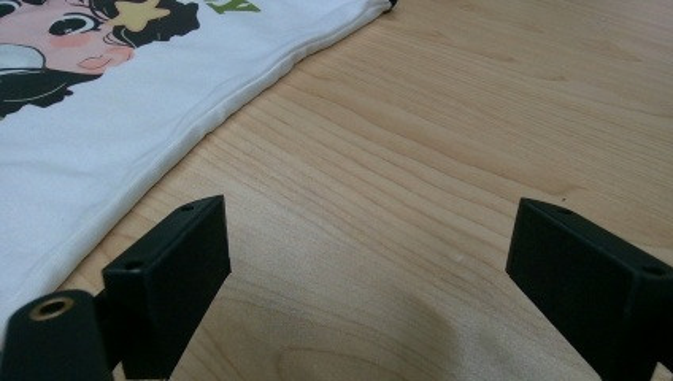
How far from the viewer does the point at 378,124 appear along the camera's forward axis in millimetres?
172

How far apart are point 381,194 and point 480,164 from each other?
53 mm

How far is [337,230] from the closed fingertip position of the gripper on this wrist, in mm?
23

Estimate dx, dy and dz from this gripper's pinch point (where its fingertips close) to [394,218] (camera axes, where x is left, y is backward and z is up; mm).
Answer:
(-14, -25, -5)

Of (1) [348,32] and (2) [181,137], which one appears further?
(1) [348,32]

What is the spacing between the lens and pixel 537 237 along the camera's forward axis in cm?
8.4

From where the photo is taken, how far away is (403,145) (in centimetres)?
16.4

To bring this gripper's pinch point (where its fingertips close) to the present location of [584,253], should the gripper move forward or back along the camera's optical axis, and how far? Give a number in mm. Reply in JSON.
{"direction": "back", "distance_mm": 42}

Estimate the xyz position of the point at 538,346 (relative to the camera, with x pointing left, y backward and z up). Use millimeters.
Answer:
(-66, -111, -51)

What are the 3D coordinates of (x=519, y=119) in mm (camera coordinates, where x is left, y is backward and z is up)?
(-99, -186, 38)

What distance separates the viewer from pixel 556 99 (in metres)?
0.20

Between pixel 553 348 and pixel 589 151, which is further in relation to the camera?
pixel 589 151

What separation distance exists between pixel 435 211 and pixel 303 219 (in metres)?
0.05

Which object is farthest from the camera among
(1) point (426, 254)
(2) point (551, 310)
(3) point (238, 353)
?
(1) point (426, 254)

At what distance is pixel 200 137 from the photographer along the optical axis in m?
0.15

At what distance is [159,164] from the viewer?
136mm

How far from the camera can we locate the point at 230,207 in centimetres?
13.3

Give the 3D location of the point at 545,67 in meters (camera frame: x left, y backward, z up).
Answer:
(-0.137, -0.224, 0.080)

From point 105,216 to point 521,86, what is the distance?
0.22 meters

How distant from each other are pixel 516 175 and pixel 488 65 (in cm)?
9.3

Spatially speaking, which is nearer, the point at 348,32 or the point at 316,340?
the point at 316,340

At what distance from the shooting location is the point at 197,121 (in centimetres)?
15.2

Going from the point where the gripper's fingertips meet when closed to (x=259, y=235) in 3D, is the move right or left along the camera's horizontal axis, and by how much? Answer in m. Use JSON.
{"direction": "left", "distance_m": 0.037}

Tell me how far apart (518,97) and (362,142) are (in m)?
0.10

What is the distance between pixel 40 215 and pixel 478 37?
0.26 meters

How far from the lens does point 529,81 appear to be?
0.692 ft

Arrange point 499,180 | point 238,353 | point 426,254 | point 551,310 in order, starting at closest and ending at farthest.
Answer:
point 551,310 → point 238,353 → point 426,254 → point 499,180
